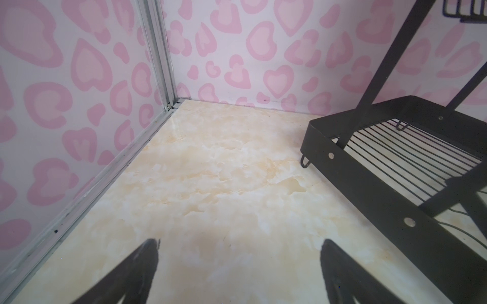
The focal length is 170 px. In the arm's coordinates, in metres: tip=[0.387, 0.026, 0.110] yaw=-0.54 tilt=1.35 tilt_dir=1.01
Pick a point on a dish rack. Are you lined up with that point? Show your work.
Dish rack: pixel (399, 152)
Spot straight below the gripper: (232, 298)
Offset right in the image ~ 0.296 m
Offset up in the image ~ 0.190 m
Image right, in the arm's axes = (cos(yaw), sin(yaw)) = (cos(-0.54), sin(-0.54)) = (0.858, -0.514)
Image up, in the arm's axes = (-sin(yaw), cos(yaw)) = (0.514, 0.858)
Move = offset right * image right + offset up * image up = 0.296 * (0.858, -0.514) + 0.190 * (0.514, 0.858) = (0.352, 0.011) m
New position = tip + move = (0.387, 0.026) + (0.352, 0.011) = (0.739, 0.037) m
Distance to move = sqrt(0.352**2 + 0.011**2) = 0.352 m
Lined up (within 0.02 m)? 0.352 >= 0.02, so no
